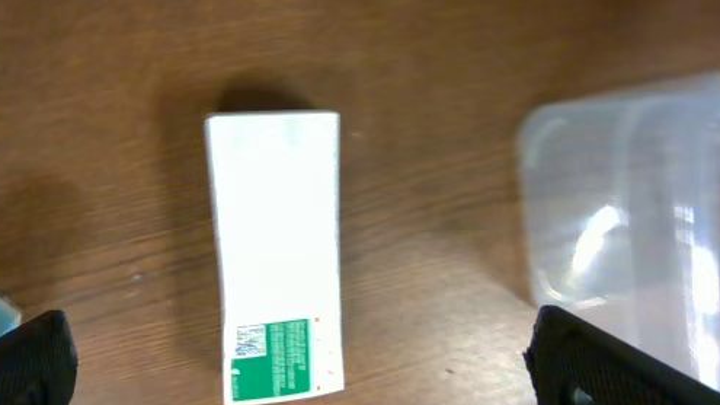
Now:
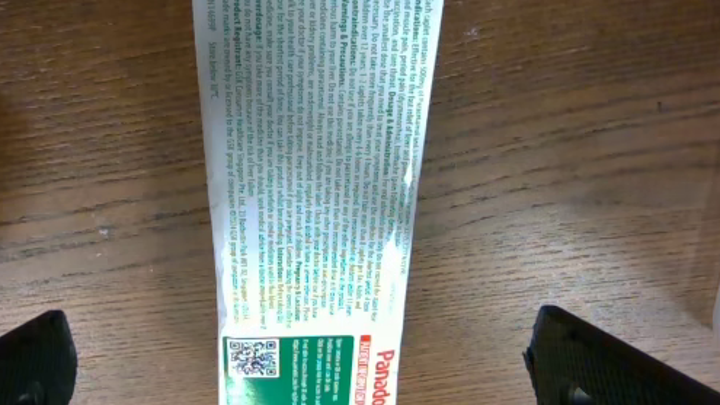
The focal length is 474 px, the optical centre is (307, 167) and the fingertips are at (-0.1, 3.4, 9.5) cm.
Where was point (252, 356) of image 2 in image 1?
[247, 340]
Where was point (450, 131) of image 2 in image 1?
[353, 191]
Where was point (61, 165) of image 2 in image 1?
[110, 232]
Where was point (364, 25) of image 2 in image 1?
[299, 136]
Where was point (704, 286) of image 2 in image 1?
[524, 279]
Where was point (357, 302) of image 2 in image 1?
[309, 295]
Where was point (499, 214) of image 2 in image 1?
[391, 242]
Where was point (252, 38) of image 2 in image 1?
[240, 146]
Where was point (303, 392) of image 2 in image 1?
[281, 365]
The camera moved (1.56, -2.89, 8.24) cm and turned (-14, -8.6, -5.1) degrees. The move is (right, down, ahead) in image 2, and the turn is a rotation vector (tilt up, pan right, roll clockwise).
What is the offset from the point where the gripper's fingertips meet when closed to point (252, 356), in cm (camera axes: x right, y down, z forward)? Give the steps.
Same point in image 1: (247, 340)
Lens distortion: small
Without the rotation = (247, 340) rotated by (14, 8.6, 5.1) degrees = (311, 214)
Shift in y = 214 − 356 = -142 px
Pixels from centre = 214 − 167 = 47 px
Depth = (focal length × move down − pixels from centre × move ahead) ÷ shift = (474 × (-2.89) − 47 × 8.24) ÷ (-142) = (-1369.86 − 387.28) ÷ (-142) = -1757.14 ÷ (-142) = 12.4 cm
Right of the camera = (x − centre x) × depth ÷ focal length = (252 − 307) × 12.4 ÷ 474 = -1.4 cm
Down from the camera = (y − centre y) × depth ÷ focal length = (356 − 167) × 12.4 ÷ 474 = 4.9 cm
From the fingertips = (right, down, depth) − fingertips = (-1.4, 4.9, 12.4) − (-0.1, 3.4, 9.5) = (-1.3, 1.5, 2.9) cm
Would closing now pinch that exact spot? no
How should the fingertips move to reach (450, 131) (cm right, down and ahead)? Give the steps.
Same point in image 1: (353, 191)
Lens distortion: small
Without the rotation = (353, 191) rotated by (14, 8.6, 5.1) degrees = (431, 81)
Shift in y = 81 − 131 = -50 px
Pixels from centre = 81 − 167 = -86 px
Depth = (focal length × move down − pixels from centre × move ahead) ÷ shift = (474 × (-2.89) − (-86) × 8.24) ÷ (-50) = (-1369.86 − (-708.64)) ÷ (-50) = -661.22 ÷ (-50) = 13.2 cm
Right of the camera = (x − centre x) × depth ÷ focal length = (450 − 307) × 13.2 ÷ 474 = 4.0 cm
Down from the camera = (y − centre y) × depth ÷ focal length = (131 − 167) × 13.2 ÷ 474 = -1.0 cm
From the fingertips = (right, down, depth) − fingertips = (4.0, -1.0, 13.2) − (-0.1, 3.4, 9.5) = (4.1, -4.4, 3.7) cm
Would closing now pinch that exact spot? no
